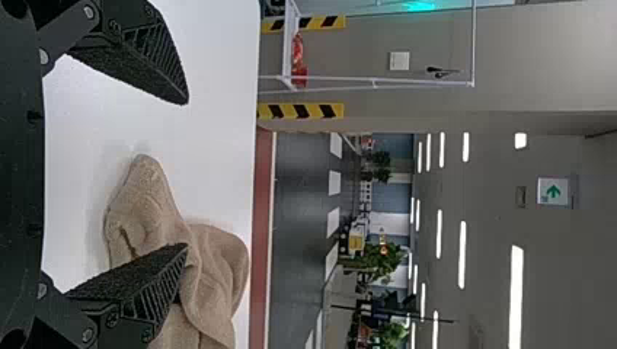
From where the picture was taken, the spot at (533, 119) is about 2.10 m away.
The spot at (258, 137) lies at roughly 2.81 m from the camera.
The image puts the spot at (546, 301) at a depth of 3.05 m.
